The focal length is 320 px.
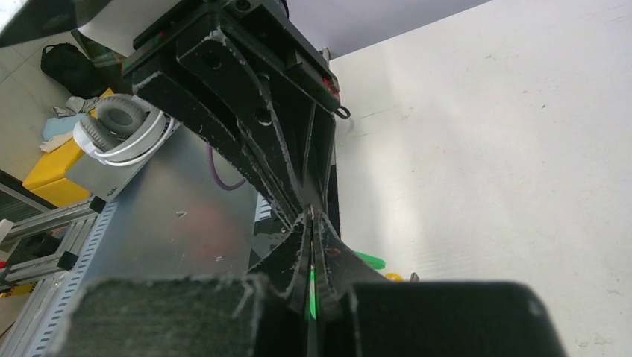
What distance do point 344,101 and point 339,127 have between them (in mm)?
62

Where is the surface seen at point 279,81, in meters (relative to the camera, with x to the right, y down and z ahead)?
(-0.018, -0.047, 0.158)

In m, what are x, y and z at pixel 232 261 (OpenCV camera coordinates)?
(-0.113, 0.112, 0.433)

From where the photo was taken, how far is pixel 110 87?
8.275ft

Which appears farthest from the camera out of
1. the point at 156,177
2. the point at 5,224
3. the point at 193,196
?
the point at 5,224

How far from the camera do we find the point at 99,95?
2485 mm

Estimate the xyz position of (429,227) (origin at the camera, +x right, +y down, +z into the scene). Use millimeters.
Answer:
(124, 54, 352)

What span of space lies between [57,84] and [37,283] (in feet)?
8.046

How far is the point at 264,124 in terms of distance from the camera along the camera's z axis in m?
0.146

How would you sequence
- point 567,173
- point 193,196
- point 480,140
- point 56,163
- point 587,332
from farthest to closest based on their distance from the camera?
point 56,163 → point 193,196 → point 480,140 → point 567,173 → point 587,332

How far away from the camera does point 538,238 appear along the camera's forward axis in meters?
0.302

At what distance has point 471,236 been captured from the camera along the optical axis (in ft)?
1.077

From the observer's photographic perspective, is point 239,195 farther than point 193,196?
No

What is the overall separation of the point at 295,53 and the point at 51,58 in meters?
2.931

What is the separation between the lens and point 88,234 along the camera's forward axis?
613 millimetres

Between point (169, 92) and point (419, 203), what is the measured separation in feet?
1.017

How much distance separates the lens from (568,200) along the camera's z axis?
313 mm

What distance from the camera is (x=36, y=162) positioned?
6.971 ft

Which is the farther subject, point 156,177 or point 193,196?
point 156,177

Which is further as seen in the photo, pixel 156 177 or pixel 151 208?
pixel 156 177

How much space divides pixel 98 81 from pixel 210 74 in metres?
2.927

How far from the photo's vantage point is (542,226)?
12.11 inches

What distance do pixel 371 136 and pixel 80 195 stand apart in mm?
2139
